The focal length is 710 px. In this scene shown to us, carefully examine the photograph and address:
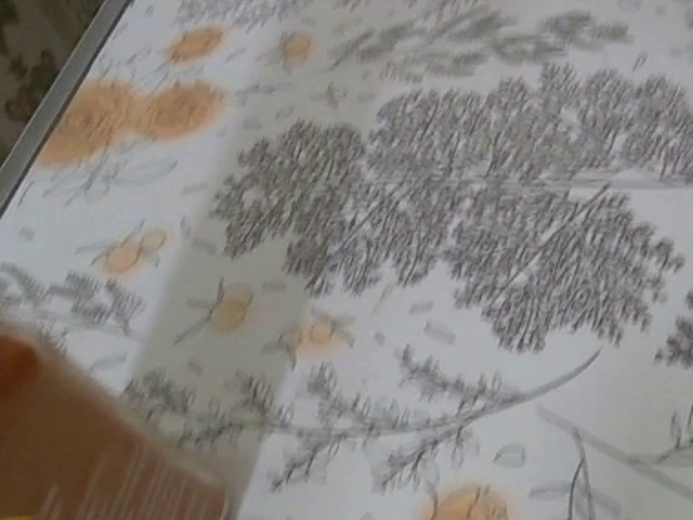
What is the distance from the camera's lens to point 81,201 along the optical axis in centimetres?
25.8

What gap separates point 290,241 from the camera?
222 mm

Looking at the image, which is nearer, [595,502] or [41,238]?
[595,502]

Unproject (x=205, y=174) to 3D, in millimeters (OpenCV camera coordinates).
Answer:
(-48, -29, 250)

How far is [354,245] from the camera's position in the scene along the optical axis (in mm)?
215

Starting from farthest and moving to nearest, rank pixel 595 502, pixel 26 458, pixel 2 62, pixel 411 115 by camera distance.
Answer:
pixel 2 62
pixel 411 115
pixel 595 502
pixel 26 458

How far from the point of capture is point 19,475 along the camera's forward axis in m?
0.110

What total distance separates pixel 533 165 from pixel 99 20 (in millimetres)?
274

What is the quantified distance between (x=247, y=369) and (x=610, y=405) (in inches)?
3.81

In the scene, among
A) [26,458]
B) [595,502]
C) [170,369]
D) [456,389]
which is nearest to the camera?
[26,458]

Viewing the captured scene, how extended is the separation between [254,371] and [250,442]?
0.021 metres

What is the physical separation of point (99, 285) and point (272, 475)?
0.304 ft

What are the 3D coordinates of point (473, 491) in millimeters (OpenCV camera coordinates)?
(30, 54, 163)

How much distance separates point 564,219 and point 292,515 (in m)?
0.109

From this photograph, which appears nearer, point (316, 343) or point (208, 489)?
point (208, 489)

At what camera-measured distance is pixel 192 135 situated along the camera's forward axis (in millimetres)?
264

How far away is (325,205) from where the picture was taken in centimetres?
22.8

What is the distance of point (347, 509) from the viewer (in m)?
0.168

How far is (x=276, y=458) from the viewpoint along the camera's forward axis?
18.1 cm

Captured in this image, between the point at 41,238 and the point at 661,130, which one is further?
the point at 41,238

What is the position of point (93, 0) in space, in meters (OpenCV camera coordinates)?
(-0.146, -0.150, 0.427)

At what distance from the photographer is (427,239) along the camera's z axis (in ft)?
0.686

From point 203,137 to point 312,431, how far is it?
126 mm
